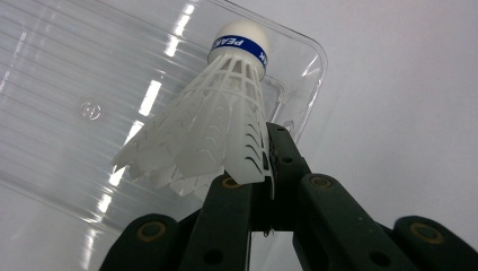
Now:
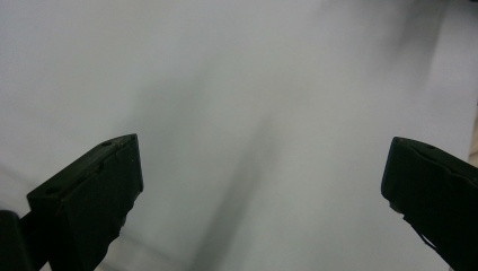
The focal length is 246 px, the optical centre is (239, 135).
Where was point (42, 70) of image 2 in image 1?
out of view
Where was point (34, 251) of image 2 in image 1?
on the gripper
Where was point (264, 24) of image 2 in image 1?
out of view
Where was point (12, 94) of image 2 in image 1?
out of view
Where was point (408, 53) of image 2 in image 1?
out of view
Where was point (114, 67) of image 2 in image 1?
out of view
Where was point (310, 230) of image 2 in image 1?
[414, 53]
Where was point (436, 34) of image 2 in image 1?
out of view
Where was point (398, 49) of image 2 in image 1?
out of view
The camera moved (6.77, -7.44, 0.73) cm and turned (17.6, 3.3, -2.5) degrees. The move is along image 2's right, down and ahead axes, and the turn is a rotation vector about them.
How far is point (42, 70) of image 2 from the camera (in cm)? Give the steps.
Same point in image 1: out of view, so can't triangulate
Depth ~ 22.0 cm
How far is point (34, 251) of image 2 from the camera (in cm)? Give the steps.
Same point in image 1: it moves with the camera, so can't triangulate
Depth ~ 5.4 cm
